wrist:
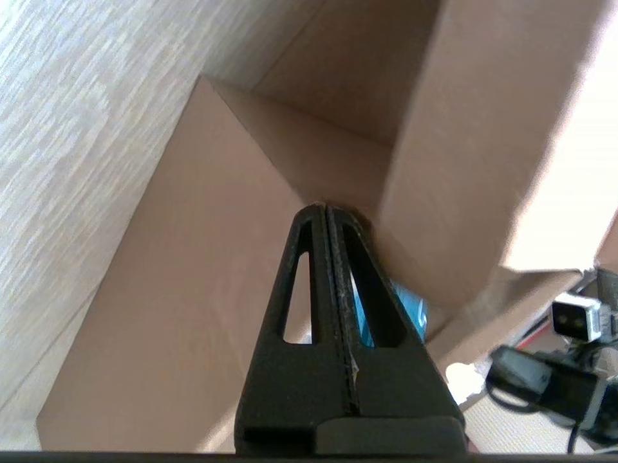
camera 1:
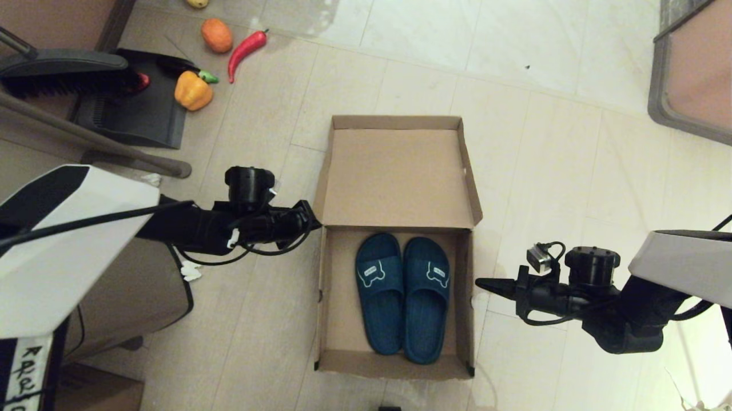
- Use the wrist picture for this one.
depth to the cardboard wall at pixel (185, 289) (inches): 7.2
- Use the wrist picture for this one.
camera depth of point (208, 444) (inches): 6.8
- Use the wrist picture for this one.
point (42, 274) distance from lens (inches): 8.0
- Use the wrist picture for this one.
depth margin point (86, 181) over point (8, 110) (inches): 1.4
